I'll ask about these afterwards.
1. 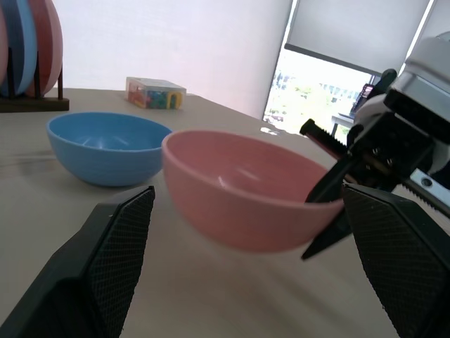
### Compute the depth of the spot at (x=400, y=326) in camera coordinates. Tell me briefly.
Depth: 3 inches.

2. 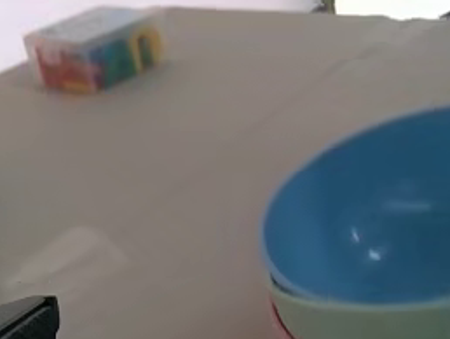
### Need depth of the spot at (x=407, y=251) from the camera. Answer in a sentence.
The depth is 12 inches.

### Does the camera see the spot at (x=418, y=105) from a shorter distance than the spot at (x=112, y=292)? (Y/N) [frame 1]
N

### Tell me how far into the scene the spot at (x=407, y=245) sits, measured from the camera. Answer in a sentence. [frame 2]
It's about 12 inches away.

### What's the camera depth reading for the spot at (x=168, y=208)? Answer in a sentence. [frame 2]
Its depth is about 18 inches.

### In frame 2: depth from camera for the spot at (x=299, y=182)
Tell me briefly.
Looks like 11 inches.

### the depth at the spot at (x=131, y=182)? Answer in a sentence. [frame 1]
It's roughly 11 inches from the lens.

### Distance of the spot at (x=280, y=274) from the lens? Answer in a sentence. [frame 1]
It's 9 inches away.

